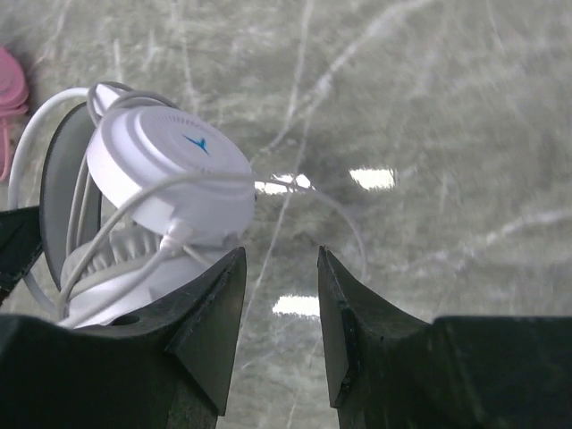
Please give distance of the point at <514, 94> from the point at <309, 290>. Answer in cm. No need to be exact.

21

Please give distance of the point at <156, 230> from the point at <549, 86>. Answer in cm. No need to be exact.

25

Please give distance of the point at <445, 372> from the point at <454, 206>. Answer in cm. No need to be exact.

24

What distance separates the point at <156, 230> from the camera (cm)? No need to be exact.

17

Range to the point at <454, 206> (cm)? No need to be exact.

25

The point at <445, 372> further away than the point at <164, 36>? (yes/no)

No

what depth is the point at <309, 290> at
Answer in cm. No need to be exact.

31

